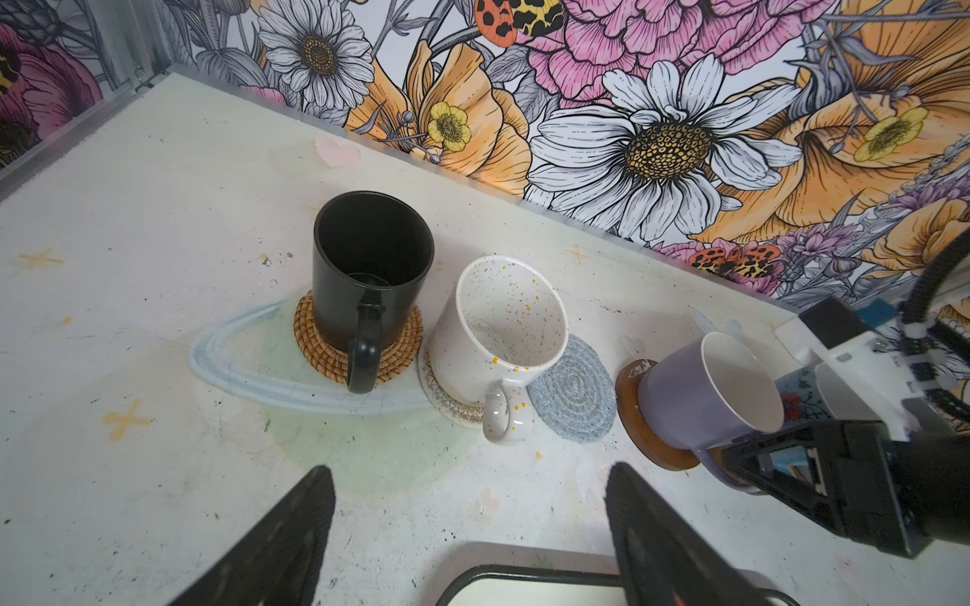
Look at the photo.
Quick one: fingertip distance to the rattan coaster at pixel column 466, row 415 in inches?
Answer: 8 inches
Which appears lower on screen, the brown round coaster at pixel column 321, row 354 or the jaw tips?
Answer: The jaw tips
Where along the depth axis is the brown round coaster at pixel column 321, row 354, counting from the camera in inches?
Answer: 11 inches
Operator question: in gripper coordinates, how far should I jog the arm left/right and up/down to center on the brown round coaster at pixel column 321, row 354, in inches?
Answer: Left by 5 inches, then down by 3 inches
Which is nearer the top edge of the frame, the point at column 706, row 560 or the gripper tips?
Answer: The gripper tips
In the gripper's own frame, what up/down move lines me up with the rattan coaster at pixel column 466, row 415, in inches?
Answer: Down by 5 inches
